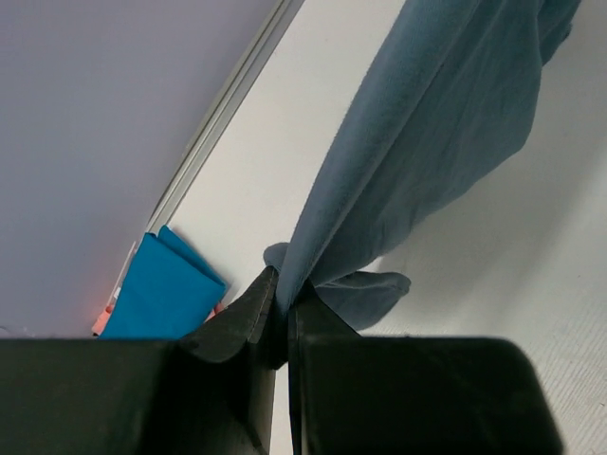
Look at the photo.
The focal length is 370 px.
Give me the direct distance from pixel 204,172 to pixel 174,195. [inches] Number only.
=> 3.0
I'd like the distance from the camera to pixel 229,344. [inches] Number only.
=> 2.9
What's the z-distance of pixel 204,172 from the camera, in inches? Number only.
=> 27.1
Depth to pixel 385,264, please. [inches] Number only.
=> 19.9
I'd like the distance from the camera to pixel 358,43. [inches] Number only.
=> 23.4
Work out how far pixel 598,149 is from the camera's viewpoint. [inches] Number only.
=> 16.6
